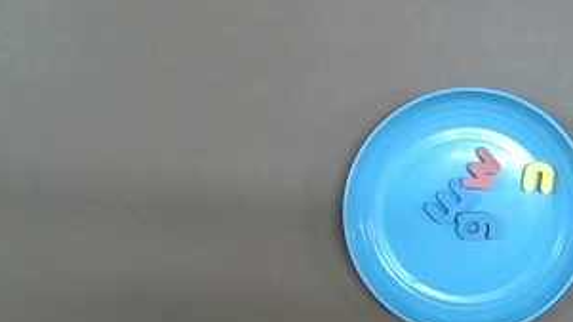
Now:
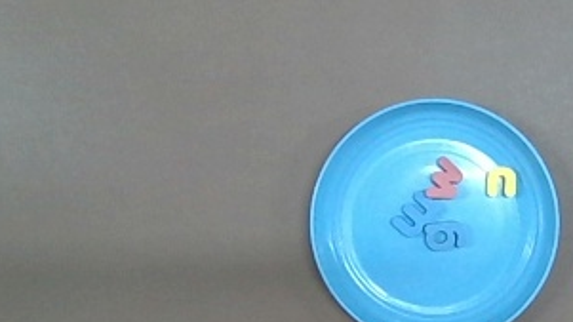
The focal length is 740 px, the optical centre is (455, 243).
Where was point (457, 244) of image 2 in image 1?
[488, 236]
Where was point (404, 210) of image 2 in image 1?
[438, 197]
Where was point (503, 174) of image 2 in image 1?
[541, 169]
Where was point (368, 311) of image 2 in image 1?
[393, 294]
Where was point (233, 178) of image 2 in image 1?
[268, 148]
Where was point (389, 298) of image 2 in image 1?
[416, 283]
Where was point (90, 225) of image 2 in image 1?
[120, 184]
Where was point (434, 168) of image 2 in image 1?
[473, 157]
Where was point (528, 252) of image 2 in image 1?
[558, 249]
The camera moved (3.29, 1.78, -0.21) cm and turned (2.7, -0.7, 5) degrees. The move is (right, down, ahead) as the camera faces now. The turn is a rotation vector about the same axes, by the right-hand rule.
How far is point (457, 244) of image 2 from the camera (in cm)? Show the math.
In image 1: (488, 236)
Lens distortion: small
Without the rotation = (488, 236) rotated by (-2.7, 0.7, -5) degrees = (498, 268)
Shift in x = 498 - 457 = 41 px
Pixels from centre = 498 - 455 = 43 px
Depth = (focal length * move right - pixels from centre * move ahead) / shift = (740 * 3.29 - 43 * (-0.21)) / 41 = (2434.6 - (-9.03)) / 41 = 2443.63 / 41 = 59.6 cm
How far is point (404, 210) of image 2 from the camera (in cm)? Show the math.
In image 1: (438, 197)
Lens distortion: small
Without the rotation = (438, 197) rotated by (-2.7, 0.7, -5) degrees = (445, 233)
Shift in x = 445 - 404 = 41 px
Pixels from centre = 445 - 455 = -10 px
Depth = (focal length * move right - pixels from centre * move ahead) / shift = (740 * 3.29 - (-10) * (-0.21)) / 41 = (2434.6 - 2.1) / 41 = 2432.5 / 41 = 59.3 cm
